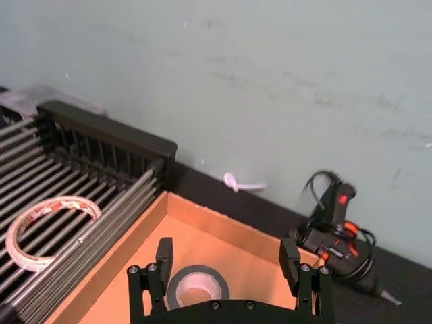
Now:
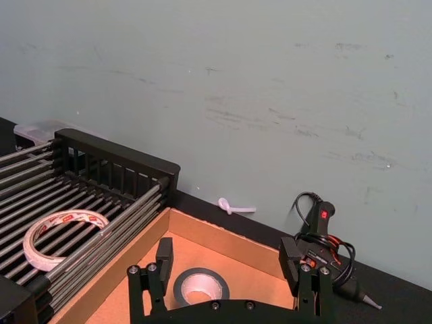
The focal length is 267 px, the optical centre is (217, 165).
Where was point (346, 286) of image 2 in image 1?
[363, 281]
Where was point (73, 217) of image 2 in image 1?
[62, 205]
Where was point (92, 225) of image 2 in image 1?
[84, 212]
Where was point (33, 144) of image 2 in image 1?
[20, 117]
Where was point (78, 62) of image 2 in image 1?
[57, 15]
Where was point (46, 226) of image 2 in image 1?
[33, 217]
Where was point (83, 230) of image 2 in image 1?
[73, 219]
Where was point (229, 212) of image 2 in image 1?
[236, 190]
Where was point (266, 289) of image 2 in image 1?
[273, 283]
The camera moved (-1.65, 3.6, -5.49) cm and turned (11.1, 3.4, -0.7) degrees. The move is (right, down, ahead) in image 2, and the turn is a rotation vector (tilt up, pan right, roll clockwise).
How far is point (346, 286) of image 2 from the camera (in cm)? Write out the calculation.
Same point in image 1: (363, 281)
Lens distortion: small
Corrected for the turn = (363, 281) rotated by (-11.1, -3.4, 0.7) degrees = (356, 346)
Disparity in y = 346 - 286 = 60 px
Pixels from centre = 346 - 165 = 181 px
Depth = (focal length * move down - pixels from centre * move ahead) / disparity = (267 * 3.6 - 181 * (-5.49)) / 60 = (961.2 - (-993.69)) / 60 = 1954.89 / 60 = 32.6 cm
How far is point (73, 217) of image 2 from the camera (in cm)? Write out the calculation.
Same point in image 1: (62, 205)
Lens distortion: small
Corrected for the turn = (62, 205) rotated by (-11.1, -3.4, 0.7) degrees = (31, 261)
Disparity in y = 261 - 217 = 44 px
Pixels from centre = 261 - 165 = 96 px
Depth = (focal length * move down - pixels from centre * move ahead) / disparity = (267 * 3.6 - 96 * (-5.49)) / 44 = (961.2 - (-527.04)) / 44 = 1488.24 / 44 = 33.8 cm
